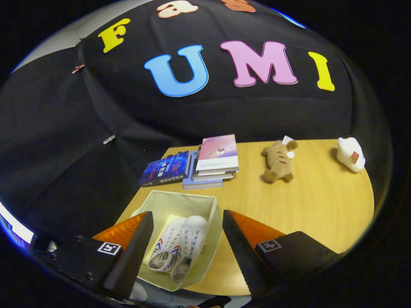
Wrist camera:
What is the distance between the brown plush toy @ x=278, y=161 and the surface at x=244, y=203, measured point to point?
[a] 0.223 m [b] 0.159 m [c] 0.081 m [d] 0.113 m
[a] 0.223 m
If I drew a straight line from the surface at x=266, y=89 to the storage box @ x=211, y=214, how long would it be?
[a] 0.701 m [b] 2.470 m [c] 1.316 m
[a] 0.701 m
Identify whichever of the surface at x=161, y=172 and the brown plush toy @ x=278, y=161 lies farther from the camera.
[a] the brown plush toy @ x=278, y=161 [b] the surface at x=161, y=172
[b] the surface at x=161, y=172
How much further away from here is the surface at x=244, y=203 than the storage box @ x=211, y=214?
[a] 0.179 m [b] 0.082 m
[a] 0.179 m
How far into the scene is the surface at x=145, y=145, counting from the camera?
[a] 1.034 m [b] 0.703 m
[a] 1.034 m
